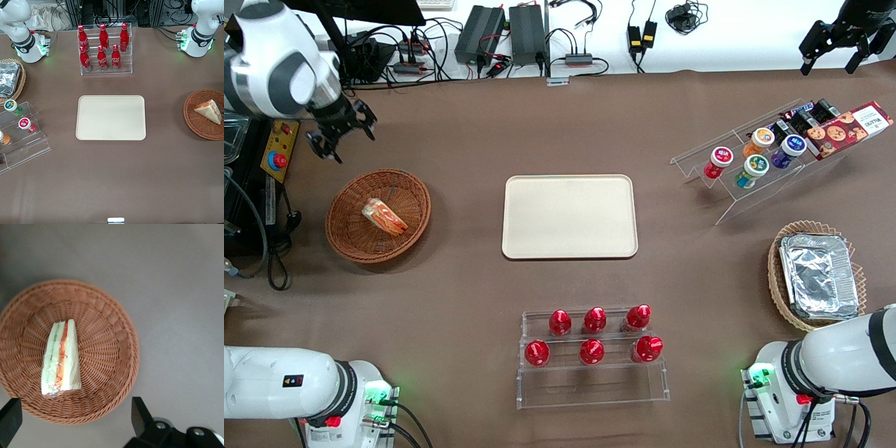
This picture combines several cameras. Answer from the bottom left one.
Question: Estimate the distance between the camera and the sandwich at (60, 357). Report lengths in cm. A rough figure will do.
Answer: Roughly 33 cm

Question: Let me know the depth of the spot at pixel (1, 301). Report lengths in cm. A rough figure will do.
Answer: Roughly 41 cm

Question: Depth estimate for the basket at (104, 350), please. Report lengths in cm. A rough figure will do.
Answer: Roughly 42 cm

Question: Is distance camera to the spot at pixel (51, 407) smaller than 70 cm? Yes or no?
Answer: Yes

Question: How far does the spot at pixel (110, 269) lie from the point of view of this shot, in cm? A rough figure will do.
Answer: Roughly 41 cm

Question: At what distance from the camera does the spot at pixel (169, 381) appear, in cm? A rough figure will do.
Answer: Roughly 44 cm

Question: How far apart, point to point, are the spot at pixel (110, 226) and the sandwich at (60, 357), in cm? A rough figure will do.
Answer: Roughly 29 cm

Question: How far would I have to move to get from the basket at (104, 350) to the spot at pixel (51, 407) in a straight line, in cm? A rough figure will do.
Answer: Roughly 17 cm

